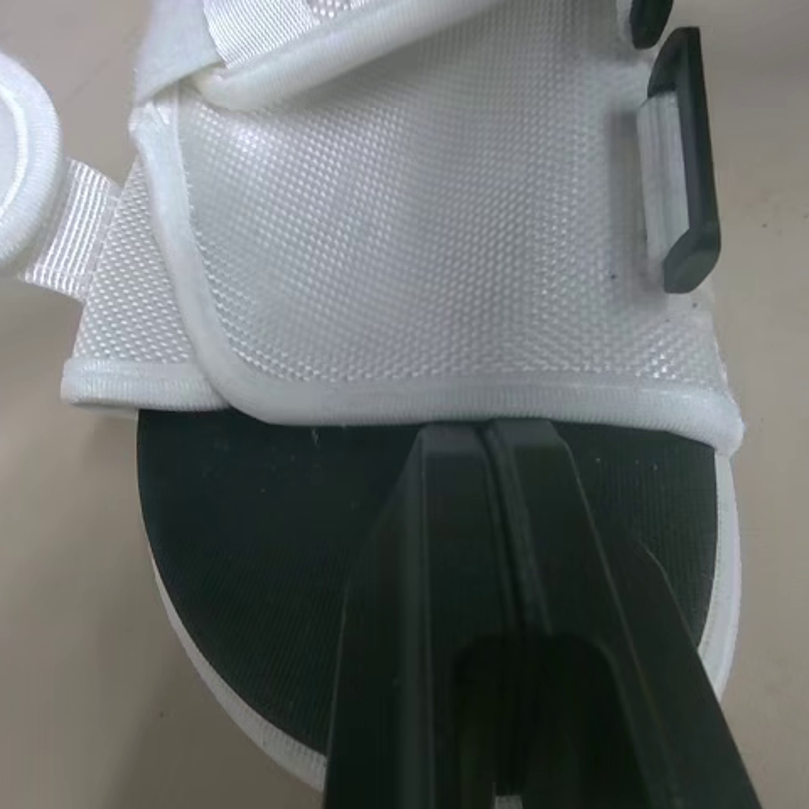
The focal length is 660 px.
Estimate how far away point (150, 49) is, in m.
0.118
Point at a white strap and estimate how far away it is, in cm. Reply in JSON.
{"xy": [68, 248], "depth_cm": 12.0}
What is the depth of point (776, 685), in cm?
8.6
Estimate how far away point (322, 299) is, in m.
0.112
